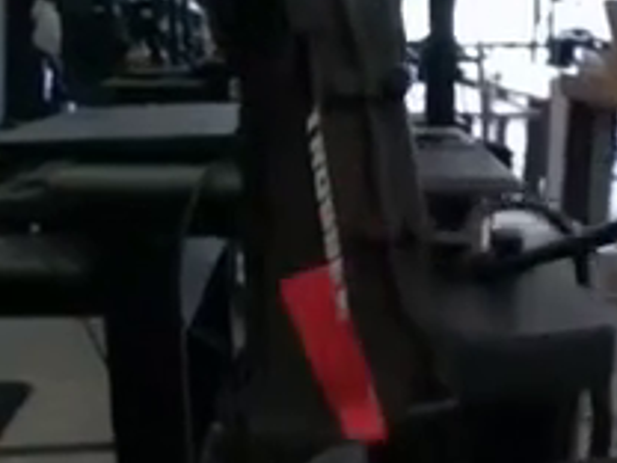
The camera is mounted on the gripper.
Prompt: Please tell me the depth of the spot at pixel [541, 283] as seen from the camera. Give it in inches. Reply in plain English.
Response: Along the camera's viewing axis, the spot at pixel [541, 283] is 12.6 in out.

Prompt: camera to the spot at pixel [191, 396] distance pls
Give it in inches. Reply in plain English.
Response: The camera is separated from the spot at pixel [191, 396] by 39.3 in.

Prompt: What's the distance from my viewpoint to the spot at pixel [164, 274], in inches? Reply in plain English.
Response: The spot at pixel [164, 274] sits 38.0 in from the camera.

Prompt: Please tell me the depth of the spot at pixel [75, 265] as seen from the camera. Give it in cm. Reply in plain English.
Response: The depth of the spot at pixel [75, 265] is 97.3 cm.

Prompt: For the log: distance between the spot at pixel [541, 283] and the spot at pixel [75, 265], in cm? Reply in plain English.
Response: The estimated distance from the spot at pixel [75, 265] to the spot at pixel [541, 283] is 71.9 cm.

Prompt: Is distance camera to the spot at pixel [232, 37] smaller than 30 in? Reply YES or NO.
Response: YES

